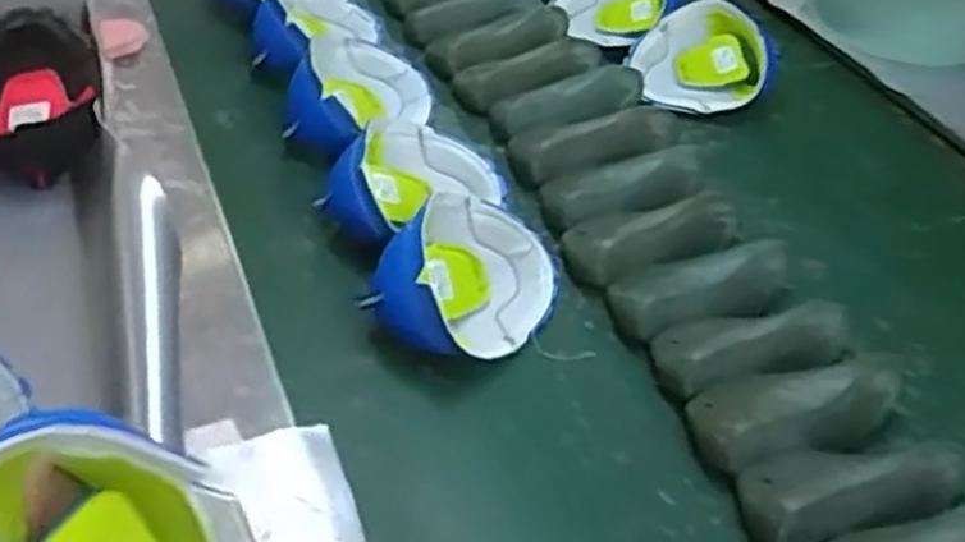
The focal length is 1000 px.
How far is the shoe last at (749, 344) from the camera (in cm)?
83.4
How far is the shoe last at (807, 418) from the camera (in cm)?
79.3
